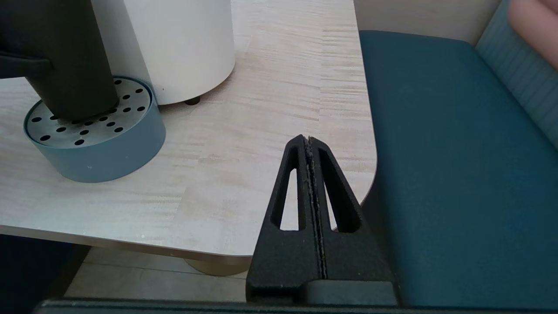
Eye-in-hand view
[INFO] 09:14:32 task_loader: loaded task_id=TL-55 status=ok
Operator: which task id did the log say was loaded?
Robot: TL-55
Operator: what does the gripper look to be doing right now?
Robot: Nothing clear, just closed and empty over the table edge
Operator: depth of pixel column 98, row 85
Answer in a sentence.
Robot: By my estimate, pixel column 98, row 85 is 26.2cm from the camera.
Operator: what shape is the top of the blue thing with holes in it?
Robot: Round
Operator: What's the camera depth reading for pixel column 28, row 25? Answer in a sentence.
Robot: Relative to the camera, pixel column 28, row 25 sits at a depth of 20.2cm.
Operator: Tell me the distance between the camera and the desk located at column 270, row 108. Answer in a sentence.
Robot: From the viewpoint of this photo, the desk located at column 270, row 108 is 35.7cm away.
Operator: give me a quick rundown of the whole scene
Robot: A closed black gripper is in front of a light wood-look table with a rounded corner. On the left of the table are a white rounded appliance or container and a dark object over a blue base with a perforated top. A teal bench seat runs along the right side, with part of something pinkish at the top right corner.
